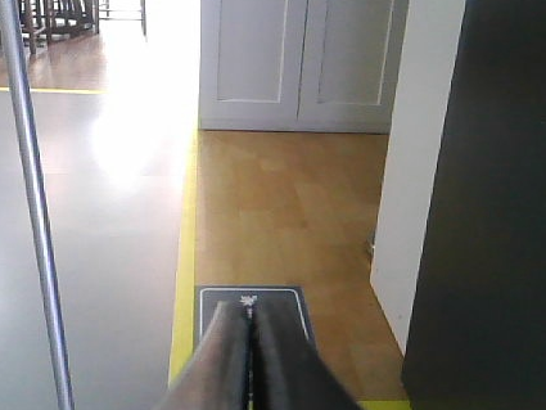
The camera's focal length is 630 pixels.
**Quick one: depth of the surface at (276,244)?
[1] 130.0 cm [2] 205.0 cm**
2

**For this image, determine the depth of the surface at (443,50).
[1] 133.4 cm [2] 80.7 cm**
1

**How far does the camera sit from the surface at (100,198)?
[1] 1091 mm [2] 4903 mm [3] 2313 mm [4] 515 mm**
3

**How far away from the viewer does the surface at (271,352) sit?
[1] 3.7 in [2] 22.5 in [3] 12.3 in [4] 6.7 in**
1

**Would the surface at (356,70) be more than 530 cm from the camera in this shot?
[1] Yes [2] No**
2

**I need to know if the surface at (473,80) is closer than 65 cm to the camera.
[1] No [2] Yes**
1

